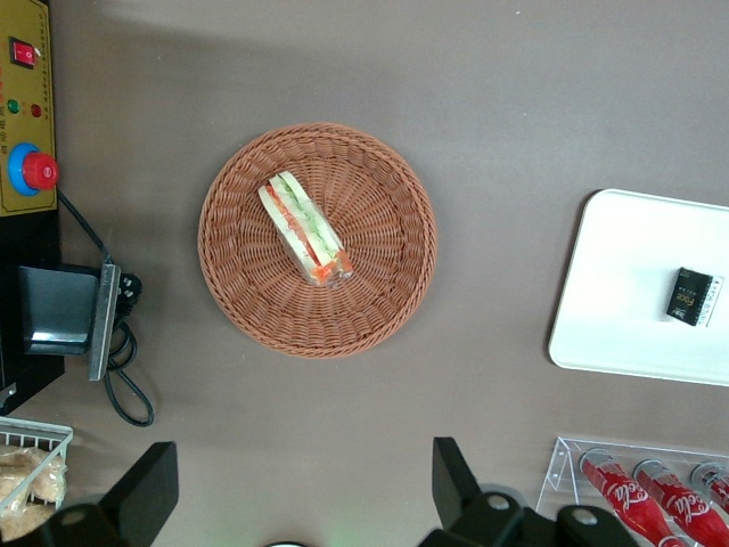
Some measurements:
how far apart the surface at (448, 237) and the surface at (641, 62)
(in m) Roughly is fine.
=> 0.33m
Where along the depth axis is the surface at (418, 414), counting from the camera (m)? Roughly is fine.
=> 0.67m
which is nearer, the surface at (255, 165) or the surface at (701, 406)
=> The surface at (255, 165)
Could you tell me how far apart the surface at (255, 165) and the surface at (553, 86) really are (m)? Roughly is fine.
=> 0.39m
